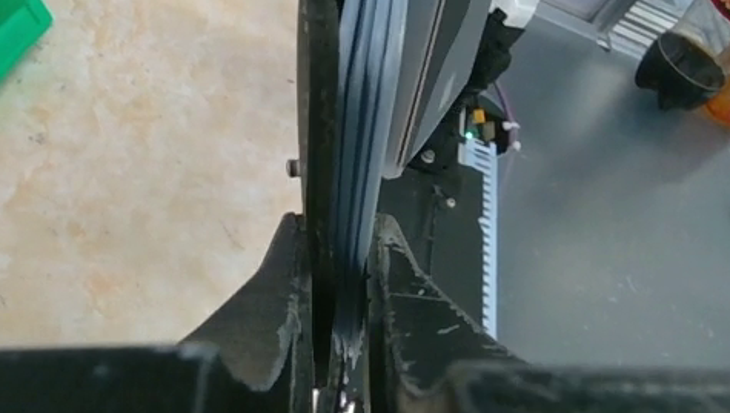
<question>What distance is point (x=80, y=195) from the camera at (cm)? Just the number.</question>
<answer>50.9</answer>
<question>How distant is point (x=603, y=335) from point (x=139, y=120) (cm)? Just the number.</question>
<answer>46.5</answer>
<question>depth from camera for point (x=587, y=318)
Use cm. Just the number.</question>
<answer>64.0</answer>
